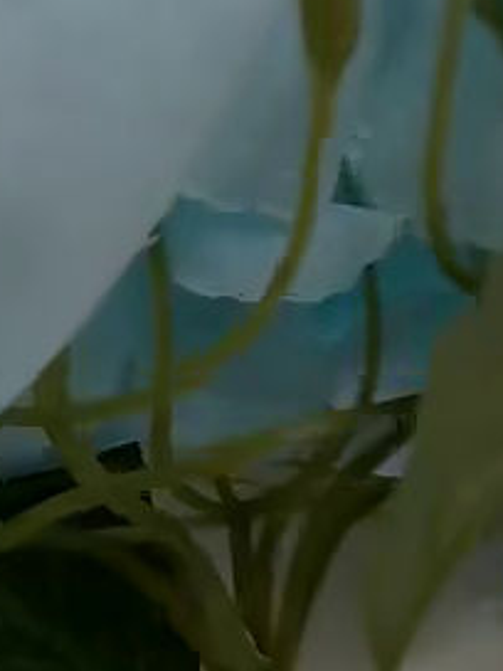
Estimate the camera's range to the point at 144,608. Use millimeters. Its depth is about 134 millimeters.
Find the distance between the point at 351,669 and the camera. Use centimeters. Looks like 14.5 centimeters.
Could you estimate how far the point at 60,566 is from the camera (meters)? I'd estimate 0.130 meters.
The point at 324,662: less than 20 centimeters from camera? Yes
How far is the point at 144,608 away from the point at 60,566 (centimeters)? Approximately 1.4 centimeters.
